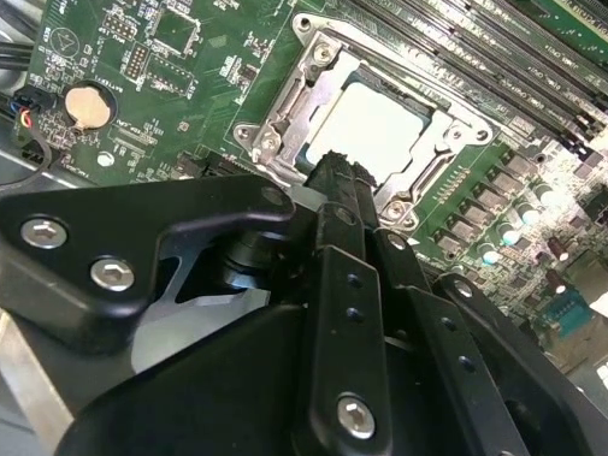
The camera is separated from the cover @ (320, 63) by 19.4 cm.
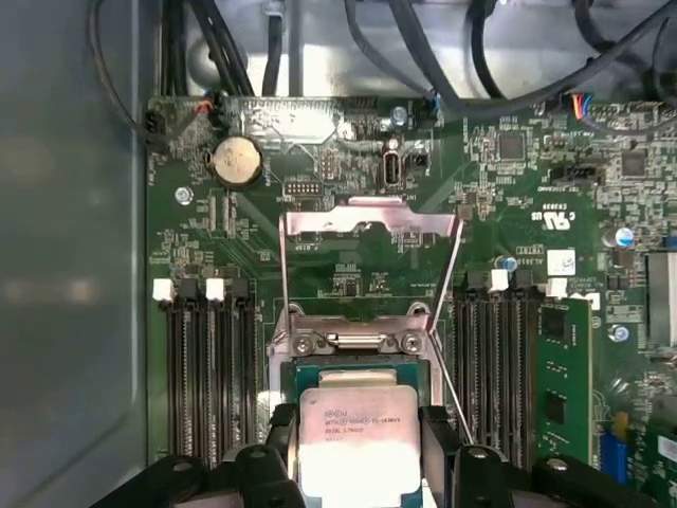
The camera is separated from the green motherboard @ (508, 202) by 18.9 cm.
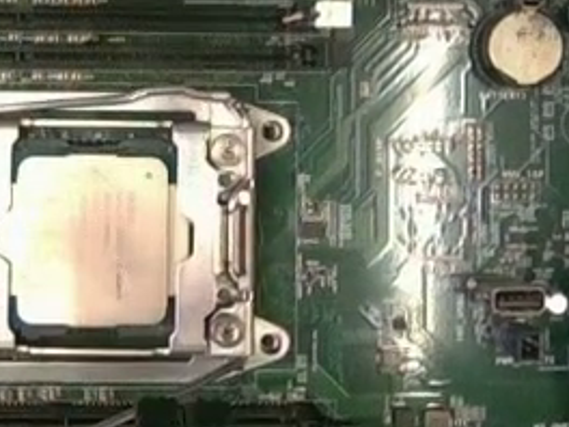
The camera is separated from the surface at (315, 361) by 23.8 cm.
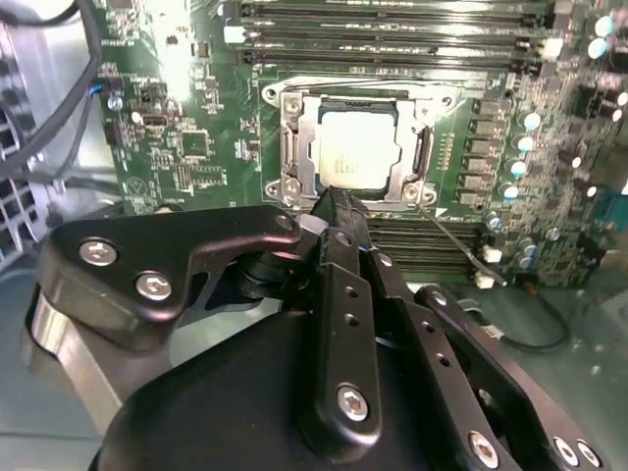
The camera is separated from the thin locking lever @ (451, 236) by 24.2 cm.
